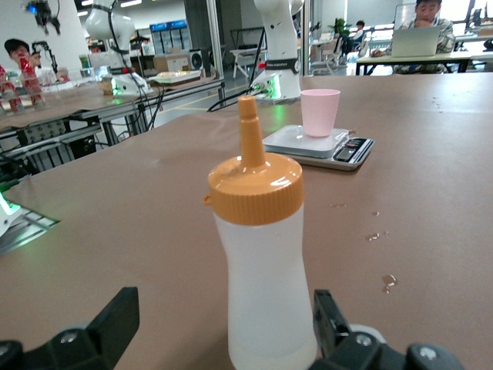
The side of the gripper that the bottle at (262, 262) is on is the right.
